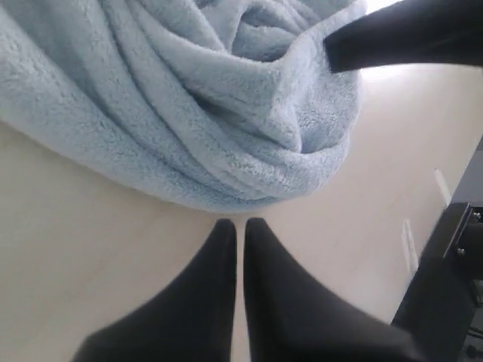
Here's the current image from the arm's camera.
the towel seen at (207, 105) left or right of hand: left
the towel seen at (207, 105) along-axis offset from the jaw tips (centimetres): 10.2
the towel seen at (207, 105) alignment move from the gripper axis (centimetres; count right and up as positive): -2.0, 3.1
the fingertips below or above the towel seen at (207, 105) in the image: below
